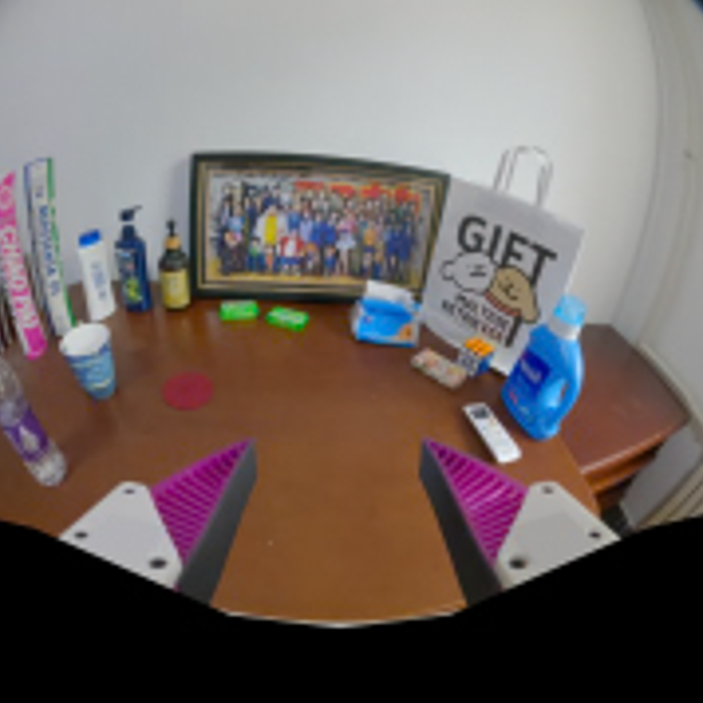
1. From the viewpoint of this shot, is the surface at (408, 503) under 60 centimeters away? Write 1 for yes and 0 for no.
1
2. What's the range from the camera to the surface at (88, 282)?
57.1 centimeters.
3. Measure the surface at (408, 503) to the surface at (341, 566), straight line.
12.8 centimeters.
4. Give the depth of the surface at (400, 203) relative to the camera.
75.5 centimeters.
